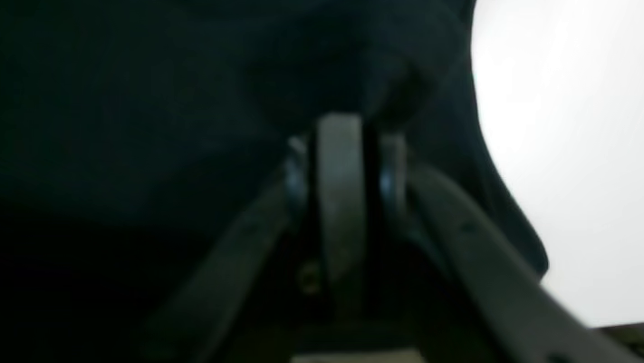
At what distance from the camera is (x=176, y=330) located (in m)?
0.06

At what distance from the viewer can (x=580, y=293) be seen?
0.703 feet

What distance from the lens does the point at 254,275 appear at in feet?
0.24

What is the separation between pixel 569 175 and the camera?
21.5 centimetres

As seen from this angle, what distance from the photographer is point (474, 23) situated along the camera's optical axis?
20.4 centimetres

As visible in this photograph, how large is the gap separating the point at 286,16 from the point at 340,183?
90 millimetres

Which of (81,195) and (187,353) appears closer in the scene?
(187,353)

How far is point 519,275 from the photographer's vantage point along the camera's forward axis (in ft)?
0.22

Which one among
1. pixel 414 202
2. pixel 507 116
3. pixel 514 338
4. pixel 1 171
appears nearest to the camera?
pixel 514 338

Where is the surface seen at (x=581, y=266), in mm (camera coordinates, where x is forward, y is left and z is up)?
(215, -117, -38)

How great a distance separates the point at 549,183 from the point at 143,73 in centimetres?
16.8

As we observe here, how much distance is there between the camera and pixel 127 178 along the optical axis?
157 mm

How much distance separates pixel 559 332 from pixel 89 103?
14.5cm

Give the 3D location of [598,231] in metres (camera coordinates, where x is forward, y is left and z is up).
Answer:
(0.218, -0.127, -0.023)

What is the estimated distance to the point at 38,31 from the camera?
15.5 centimetres

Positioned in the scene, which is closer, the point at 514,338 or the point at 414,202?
the point at 514,338

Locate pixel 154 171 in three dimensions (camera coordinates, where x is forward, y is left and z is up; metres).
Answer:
(0.159, 0.051, 0.003)

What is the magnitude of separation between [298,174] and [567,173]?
16.2 centimetres

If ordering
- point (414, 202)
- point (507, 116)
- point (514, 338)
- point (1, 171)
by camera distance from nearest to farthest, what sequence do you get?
1. point (514, 338)
2. point (414, 202)
3. point (1, 171)
4. point (507, 116)

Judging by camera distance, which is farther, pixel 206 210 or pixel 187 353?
pixel 206 210

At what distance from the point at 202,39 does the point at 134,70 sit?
0.92 inches

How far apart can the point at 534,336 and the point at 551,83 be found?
18.4 cm

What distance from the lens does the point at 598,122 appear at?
0.718 feet
